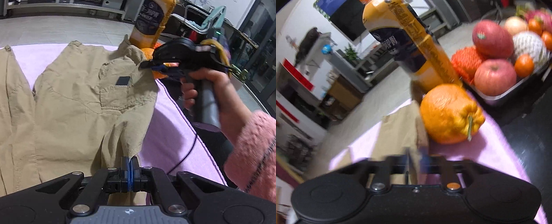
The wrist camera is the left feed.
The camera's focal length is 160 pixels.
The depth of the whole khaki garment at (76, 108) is 0.28 meters.
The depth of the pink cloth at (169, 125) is 0.36 meters.
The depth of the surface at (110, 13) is 2.05 meters.
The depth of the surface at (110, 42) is 1.46 meters.
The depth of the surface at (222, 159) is 0.36 meters.
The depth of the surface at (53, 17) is 1.54 meters.
